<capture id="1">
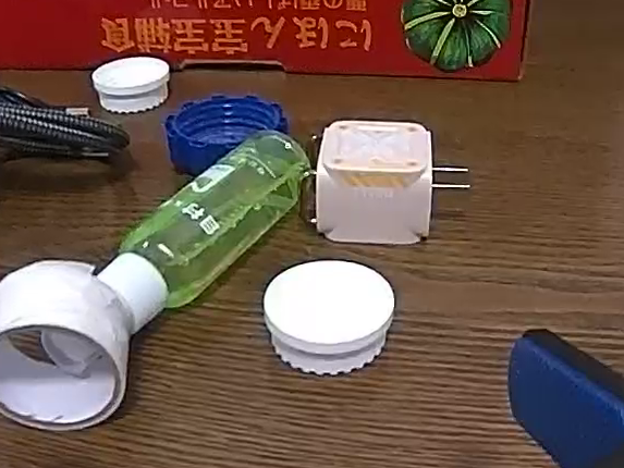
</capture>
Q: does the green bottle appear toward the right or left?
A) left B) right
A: A
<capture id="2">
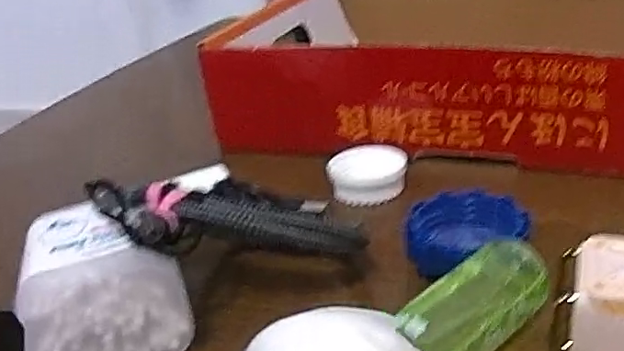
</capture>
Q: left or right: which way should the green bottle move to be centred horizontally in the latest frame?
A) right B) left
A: B
